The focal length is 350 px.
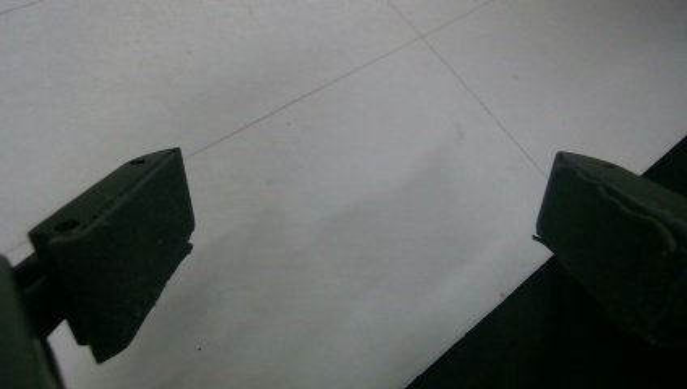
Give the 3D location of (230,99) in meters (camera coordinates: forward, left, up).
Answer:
(0.140, 0.045, 0.038)

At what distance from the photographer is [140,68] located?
0.456ft

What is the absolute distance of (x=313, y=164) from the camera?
0.135 m

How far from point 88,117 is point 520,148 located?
172mm

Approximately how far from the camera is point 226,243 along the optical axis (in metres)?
0.120

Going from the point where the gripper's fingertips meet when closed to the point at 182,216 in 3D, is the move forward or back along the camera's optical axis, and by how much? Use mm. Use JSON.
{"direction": "back", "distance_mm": 35}

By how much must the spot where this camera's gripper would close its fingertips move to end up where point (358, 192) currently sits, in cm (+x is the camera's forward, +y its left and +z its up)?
(2.6, -0.1, -0.4)

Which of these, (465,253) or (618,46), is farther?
(618,46)

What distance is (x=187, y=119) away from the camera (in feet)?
0.440

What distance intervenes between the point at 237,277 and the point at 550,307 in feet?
0.367

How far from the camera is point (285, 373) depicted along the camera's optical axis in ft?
0.358

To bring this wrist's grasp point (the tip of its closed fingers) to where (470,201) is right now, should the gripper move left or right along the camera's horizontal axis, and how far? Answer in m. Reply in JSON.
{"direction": "right", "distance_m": 0.045}

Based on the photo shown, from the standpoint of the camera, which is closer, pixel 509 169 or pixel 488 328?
pixel 488 328

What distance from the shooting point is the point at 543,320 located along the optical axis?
125 mm

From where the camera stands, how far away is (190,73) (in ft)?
0.463

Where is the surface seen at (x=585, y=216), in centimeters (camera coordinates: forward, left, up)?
(6.1, -4.2, -0.4)

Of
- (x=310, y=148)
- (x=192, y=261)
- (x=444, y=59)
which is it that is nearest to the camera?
(x=192, y=261)

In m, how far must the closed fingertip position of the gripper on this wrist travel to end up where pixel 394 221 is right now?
0.031

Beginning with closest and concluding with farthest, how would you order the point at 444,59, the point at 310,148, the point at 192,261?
the point at 192,261
the point at 310,148
the point at 444,59

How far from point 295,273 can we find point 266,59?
0.297 ft

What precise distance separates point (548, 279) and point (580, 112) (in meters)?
0.084

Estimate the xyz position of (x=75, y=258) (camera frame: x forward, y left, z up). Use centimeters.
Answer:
(4.8, 3.7, -0.9)

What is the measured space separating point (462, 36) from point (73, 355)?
19.2 cm

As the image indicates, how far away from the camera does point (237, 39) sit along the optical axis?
0.492 ft

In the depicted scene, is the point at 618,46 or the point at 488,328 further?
the point at 618,46

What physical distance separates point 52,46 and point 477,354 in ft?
0.644

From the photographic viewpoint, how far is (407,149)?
143mm
